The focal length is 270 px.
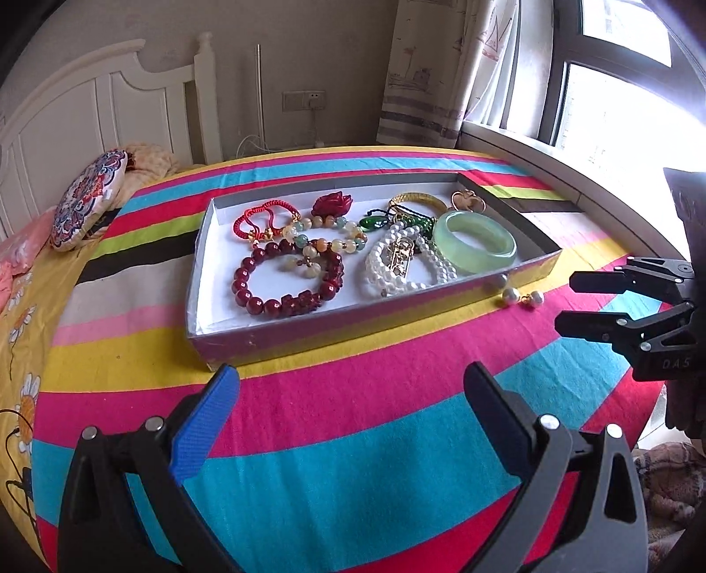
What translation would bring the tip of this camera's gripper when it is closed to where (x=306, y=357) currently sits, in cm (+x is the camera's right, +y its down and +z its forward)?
(-2.5, 0.3, 1.7)

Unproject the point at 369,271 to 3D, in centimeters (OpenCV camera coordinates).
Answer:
(1.2, -1.3, 18.6)

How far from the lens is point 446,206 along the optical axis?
10.53 inches

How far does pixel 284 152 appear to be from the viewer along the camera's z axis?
1.441 feet

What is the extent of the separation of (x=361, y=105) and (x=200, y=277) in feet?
3.71

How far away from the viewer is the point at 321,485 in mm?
98

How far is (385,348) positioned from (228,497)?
0.388 feet

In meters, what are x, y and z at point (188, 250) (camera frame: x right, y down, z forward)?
(-0.151, -0.037, 0.217)

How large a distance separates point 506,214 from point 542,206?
0.18 m

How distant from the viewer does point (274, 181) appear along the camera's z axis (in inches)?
13.15

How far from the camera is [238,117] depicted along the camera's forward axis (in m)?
0.84

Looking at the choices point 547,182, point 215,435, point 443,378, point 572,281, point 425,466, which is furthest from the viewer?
point 547,182

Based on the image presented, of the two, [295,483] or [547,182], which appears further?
[547,182]

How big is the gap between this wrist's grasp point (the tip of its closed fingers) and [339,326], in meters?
0.02

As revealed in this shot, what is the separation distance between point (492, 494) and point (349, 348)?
114mm

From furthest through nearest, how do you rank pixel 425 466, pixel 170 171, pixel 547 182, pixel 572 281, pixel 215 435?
1. pixel 170 171
2. pixel 547 182
3. pixel 572 281
4. pixel 425 466
5. pixel 215 435

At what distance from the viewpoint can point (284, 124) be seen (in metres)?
0.93

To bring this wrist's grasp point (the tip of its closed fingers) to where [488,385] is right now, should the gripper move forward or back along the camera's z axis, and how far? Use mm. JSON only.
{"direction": "back", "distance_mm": 45}

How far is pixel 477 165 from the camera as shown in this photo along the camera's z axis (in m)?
0.46

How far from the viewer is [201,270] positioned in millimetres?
161

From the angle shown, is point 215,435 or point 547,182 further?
point 547,182

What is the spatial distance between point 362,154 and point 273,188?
25.2 cm

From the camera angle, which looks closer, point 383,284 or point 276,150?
point 383,284

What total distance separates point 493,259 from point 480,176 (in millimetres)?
296

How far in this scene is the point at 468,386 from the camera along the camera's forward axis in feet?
0.34

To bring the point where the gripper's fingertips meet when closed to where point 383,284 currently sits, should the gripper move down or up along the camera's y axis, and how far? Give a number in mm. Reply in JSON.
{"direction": "up", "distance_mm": 38}

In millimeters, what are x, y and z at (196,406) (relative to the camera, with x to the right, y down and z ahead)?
(-52, 39, 74)
